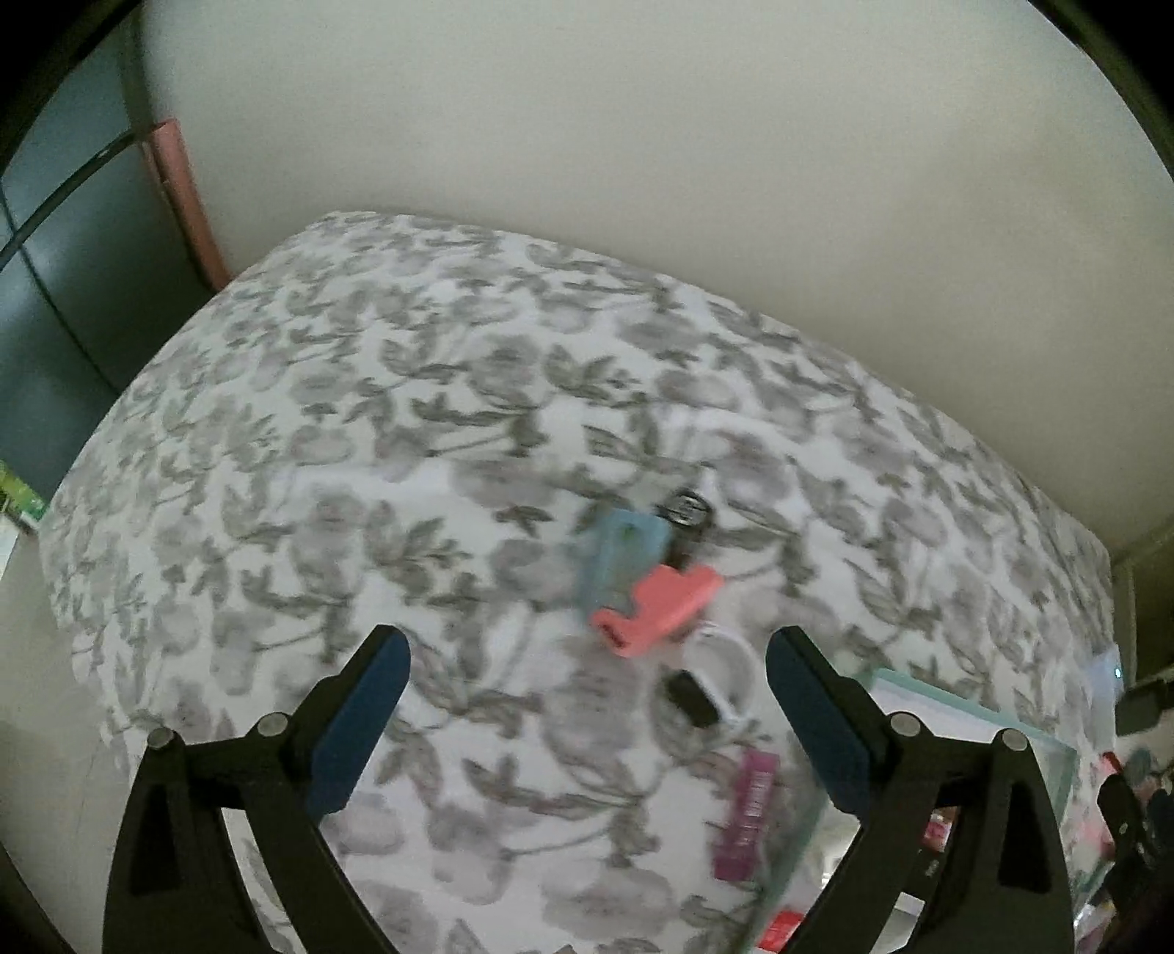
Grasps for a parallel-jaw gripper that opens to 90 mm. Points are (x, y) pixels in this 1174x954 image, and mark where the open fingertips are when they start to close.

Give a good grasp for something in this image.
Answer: [[674, 722], [720, 680]]

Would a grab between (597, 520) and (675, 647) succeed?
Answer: Yes

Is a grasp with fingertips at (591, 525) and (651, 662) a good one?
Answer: Yes

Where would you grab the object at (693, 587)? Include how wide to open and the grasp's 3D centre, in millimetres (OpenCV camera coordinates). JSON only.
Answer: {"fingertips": [[635, 509], [680, 648]], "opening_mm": 89, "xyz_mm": [42, 41, 257]}

